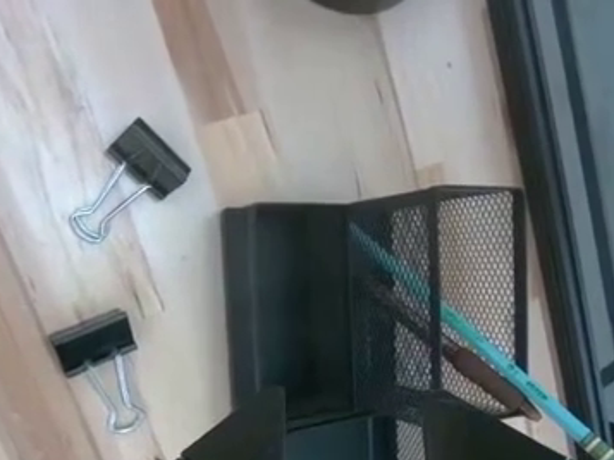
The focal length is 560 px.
Q: gripper right or left of the teal pen @ 360,235?
A: Left.
Q: Does the gripper overshoot the black organizer @ 322,343 with its fingertips when it advances 0.1 m in its pointing direction? (yes/no)
A: No.
Q: In image coordinates, must the teal pen @ 360,235 move up or down to reach the black organizer @ 322,343?
A: Down.
